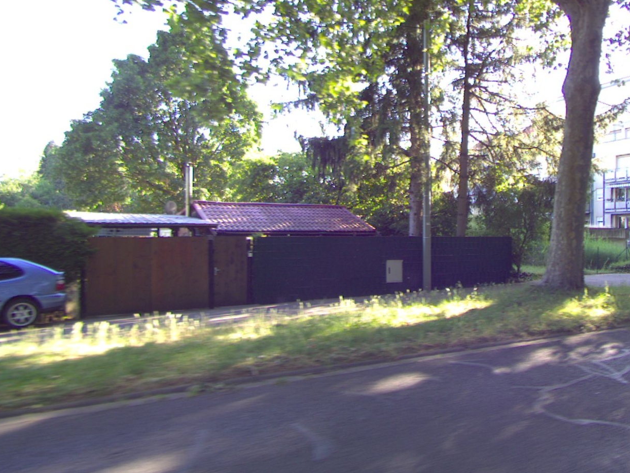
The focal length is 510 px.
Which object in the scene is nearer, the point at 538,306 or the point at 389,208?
the point at 538,306

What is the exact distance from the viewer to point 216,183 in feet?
111

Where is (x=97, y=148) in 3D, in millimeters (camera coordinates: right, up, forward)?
(-12339, 4881, 30703)

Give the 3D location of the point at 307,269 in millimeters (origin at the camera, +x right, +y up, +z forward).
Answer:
(-180, -930, 14895)

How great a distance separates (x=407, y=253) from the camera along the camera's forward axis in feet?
52.9

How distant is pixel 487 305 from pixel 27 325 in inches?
339

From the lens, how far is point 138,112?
31573mm

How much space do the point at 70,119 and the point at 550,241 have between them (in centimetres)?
3036

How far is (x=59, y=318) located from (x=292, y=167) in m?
14.2

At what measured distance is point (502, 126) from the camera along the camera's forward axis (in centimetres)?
1634

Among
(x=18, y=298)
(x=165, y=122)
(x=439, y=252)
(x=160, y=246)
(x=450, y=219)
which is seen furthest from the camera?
(x=165, y=122)

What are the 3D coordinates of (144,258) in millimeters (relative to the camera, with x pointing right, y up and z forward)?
(-4193, -526, 13214)

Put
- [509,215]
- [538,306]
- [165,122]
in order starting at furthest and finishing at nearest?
[165,122]
[509,215]
[538,306]

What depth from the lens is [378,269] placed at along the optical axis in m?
15.7

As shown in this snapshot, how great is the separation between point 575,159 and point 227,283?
30.0ft

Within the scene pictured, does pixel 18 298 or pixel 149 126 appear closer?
pixel 18 298

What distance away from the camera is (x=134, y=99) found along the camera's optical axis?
105 ft

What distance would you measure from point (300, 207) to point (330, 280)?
4984 mm

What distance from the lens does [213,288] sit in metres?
13.9

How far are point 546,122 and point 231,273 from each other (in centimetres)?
1149

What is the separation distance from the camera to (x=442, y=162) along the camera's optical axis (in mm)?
20946

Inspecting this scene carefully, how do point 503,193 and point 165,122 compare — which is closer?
point 503,193

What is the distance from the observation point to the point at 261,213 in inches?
711
